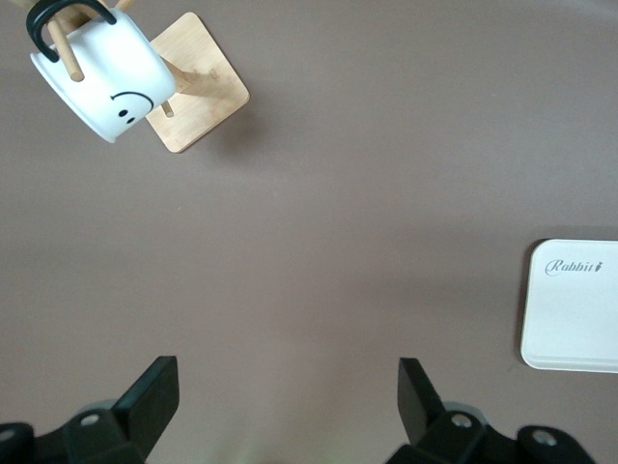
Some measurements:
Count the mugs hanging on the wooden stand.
There is one mug on the stand.
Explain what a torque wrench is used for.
A torque wrench is used to tighten bolts or nuts to a specific torque.
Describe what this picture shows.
A white mug with a dark handle and a smiley face hangs on a wooden stand at the upper left, a white rounded device lies at the right edge, and two black gripper fingers show at the bottom over a plain grayish-brown surface.
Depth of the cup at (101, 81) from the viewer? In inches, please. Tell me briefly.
Around 12.6 in.
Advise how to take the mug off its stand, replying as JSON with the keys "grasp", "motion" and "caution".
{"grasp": "hold the mug firmly by its body or handle", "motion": "slide the handle gently off the wooden peg", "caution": "avoid tipping the stand or knocking the mug against it"}
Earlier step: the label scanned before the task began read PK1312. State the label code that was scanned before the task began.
The code was PK1312.
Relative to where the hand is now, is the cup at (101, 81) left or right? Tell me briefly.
Left, as far as I can tell.
